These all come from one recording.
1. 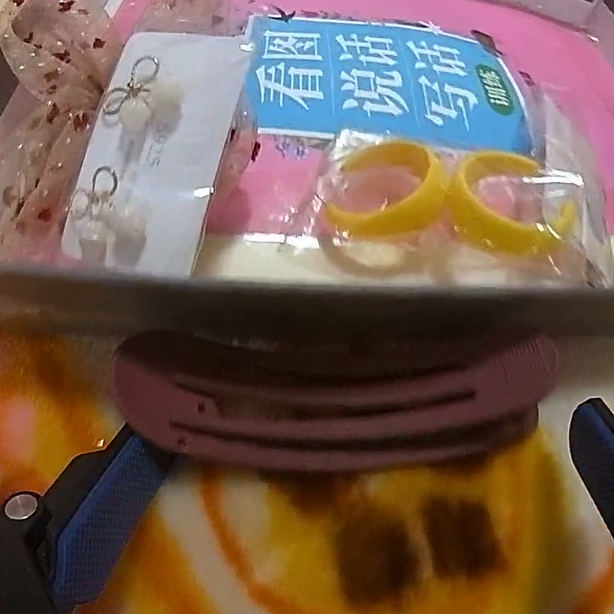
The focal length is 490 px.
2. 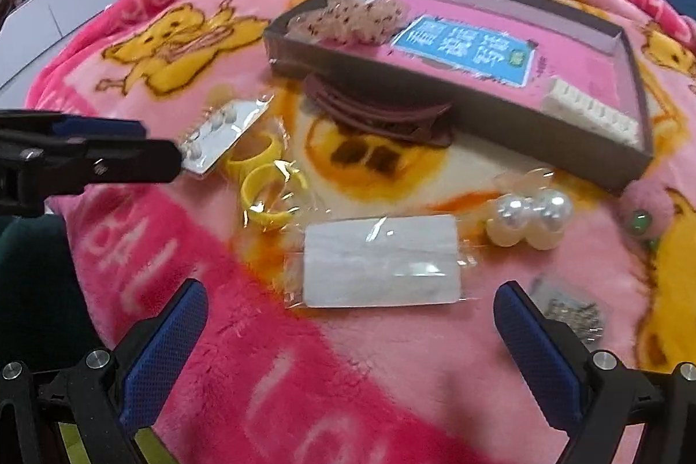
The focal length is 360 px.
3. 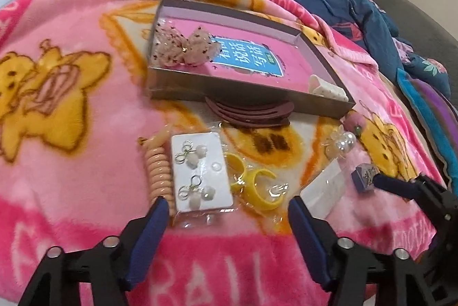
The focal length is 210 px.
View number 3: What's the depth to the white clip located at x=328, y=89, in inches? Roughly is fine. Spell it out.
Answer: eleven inches
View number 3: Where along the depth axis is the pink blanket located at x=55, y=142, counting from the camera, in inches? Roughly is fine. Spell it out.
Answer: five inches
